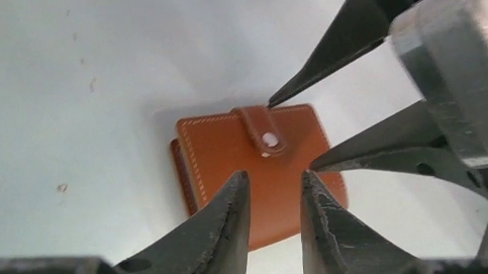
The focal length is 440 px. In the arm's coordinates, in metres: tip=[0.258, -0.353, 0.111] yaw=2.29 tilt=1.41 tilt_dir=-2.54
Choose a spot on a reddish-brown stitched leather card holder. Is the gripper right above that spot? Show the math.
Reddish-brown stitched leather card holder: pixel (257, 140)
Going straight down, the gripper lands at: (274, 180)
Gap right in the picture ≈ 0.039 m, after correcting for the viewing angle (in raw pixels, the point is left of the landing spot)
Gap up in the picture ≈ 0.059 m
Picture right, in the arm's axes = (cos(yaw), sin(yaw)) = (cos(2.29), sin(2.29)) = (-0.659, 0.752)
Picture up, in the arm's axes = (-sin(yaw), cos(yaw)) = (-0.752, -0.659)
Move = gap right * picture right + gap up * picture up = 0.039 * (-0.659, 0.752) + 0.059 * (-0.752, -0.659) = (-0.070, -0.010) m
New position = tip + move = (0.258, -0.353) + (-0.070, -0.010) = (0.188, -0.363) m
Length of the move = sqrt((-0.070)^2 + (-0.010)^2) = 0.071 m
Lined up (within 0.02 m)? 0.071 >= 0.02, so no
